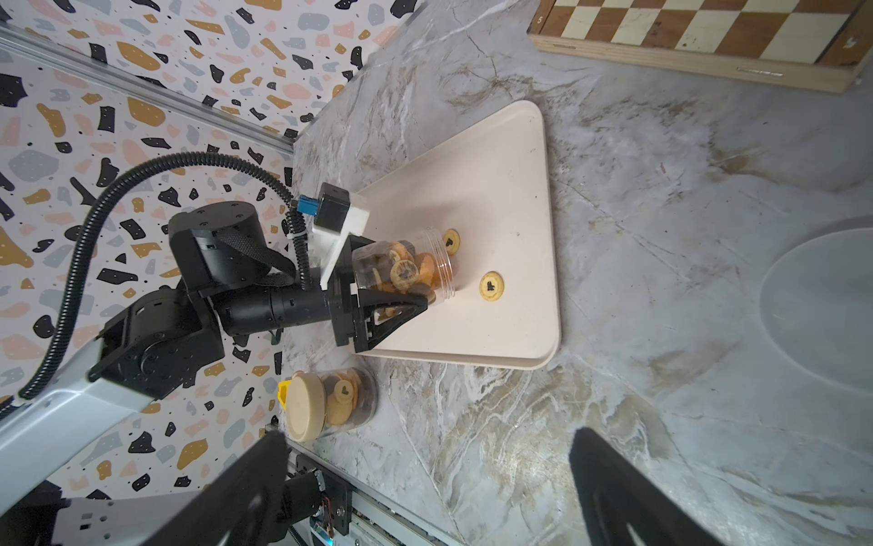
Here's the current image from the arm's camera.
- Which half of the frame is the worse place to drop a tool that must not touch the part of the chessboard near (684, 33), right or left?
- right
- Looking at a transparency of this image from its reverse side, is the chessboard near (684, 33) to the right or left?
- left
